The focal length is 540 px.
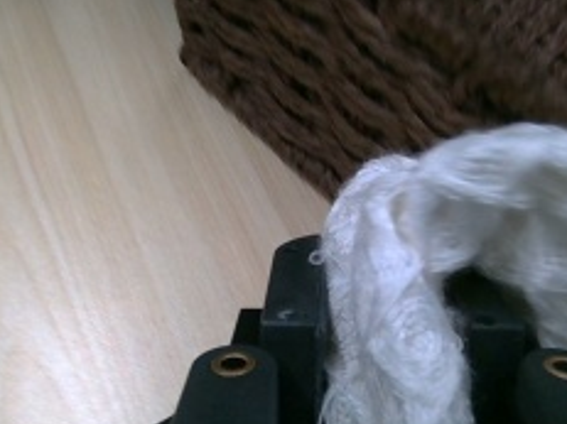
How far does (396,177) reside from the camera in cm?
8.6

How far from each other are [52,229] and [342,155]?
87 millimetres

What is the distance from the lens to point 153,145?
0.585 feet

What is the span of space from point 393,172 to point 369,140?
1.79 inches

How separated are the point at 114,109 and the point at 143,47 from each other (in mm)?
32

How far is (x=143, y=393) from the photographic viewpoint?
0.431 ft

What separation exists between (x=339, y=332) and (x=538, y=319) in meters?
0.031

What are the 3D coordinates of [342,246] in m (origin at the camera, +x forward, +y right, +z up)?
(0.087, 0.010, -0.006)

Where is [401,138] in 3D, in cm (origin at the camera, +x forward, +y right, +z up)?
(12.1, 2.7, 1.7)

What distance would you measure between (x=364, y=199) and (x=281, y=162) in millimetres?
87

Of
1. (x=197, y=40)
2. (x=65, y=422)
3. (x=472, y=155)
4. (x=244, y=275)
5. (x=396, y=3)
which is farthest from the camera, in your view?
(x=197, y=40)

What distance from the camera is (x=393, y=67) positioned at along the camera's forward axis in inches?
4.38

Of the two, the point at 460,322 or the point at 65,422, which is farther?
the point at 65,422

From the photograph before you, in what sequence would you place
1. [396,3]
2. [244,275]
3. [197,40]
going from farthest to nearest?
[197,40] > [244,275] > [396,3]

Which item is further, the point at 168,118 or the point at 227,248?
the point at 168,118

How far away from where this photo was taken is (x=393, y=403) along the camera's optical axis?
0.226 feet

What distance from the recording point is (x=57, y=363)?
0.137 meters

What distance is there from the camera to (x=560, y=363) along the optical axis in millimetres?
68

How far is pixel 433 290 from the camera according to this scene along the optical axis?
76 mm

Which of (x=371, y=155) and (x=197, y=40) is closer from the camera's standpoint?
(x=371, y=155)

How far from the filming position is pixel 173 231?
0.159 m

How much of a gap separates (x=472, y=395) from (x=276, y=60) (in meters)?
0.105

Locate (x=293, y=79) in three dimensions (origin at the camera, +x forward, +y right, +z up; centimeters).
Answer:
(14.8, 0.3, 3.6)
